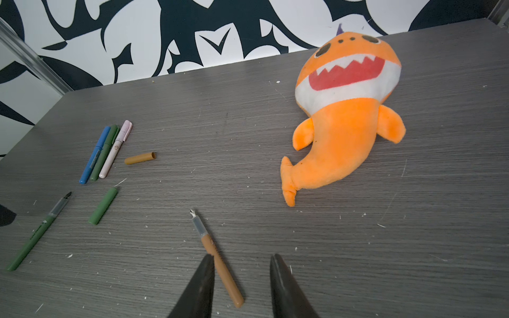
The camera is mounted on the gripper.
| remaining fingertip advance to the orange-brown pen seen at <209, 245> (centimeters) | 8.9 |
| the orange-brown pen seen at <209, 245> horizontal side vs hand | left |
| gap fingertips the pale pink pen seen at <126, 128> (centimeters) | 41.8 |
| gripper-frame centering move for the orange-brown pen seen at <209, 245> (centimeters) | left: 3.9; down: 9.7 |
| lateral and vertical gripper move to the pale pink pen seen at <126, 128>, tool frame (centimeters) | left: 25.6; down: 3.2 |
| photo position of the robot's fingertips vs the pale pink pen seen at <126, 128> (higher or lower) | lower |
